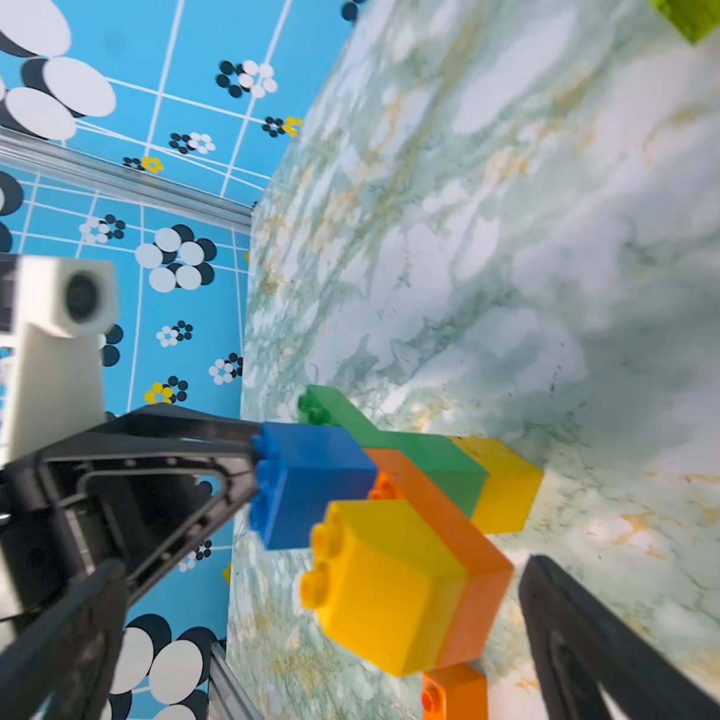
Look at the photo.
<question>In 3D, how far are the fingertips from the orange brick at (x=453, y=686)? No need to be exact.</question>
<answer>about 6 inches</answer>
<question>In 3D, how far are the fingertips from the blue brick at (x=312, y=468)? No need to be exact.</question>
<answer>about 2 inches</answer>
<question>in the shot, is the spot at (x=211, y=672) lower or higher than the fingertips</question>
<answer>lower</answer>
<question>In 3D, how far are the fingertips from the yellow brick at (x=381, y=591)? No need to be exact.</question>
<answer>about 1 inch</answer>
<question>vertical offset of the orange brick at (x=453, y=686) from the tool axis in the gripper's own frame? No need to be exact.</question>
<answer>down 5 inches</answer>
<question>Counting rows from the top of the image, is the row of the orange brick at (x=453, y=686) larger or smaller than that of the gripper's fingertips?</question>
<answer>larger</answer>
